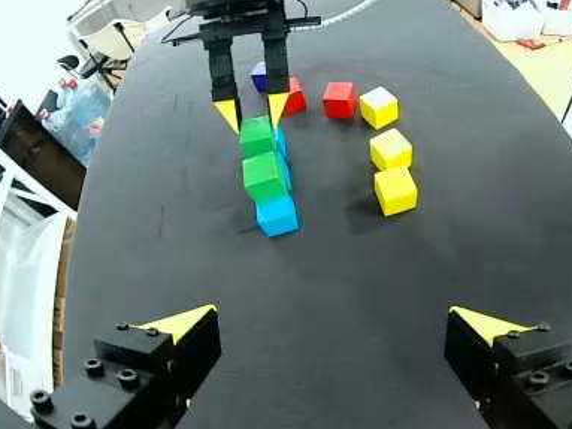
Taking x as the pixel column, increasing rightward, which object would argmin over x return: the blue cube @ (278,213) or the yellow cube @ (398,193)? The blue cube.
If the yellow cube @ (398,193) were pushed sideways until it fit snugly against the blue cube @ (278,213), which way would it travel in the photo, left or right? Left.
